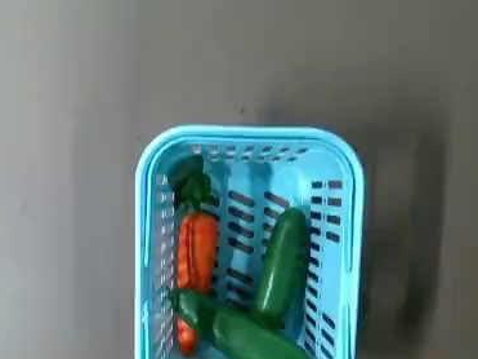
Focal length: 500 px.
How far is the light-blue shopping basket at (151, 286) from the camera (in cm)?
44.2
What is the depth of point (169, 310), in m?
0.555
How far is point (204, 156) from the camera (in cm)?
54.4
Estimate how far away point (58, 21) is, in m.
0.553
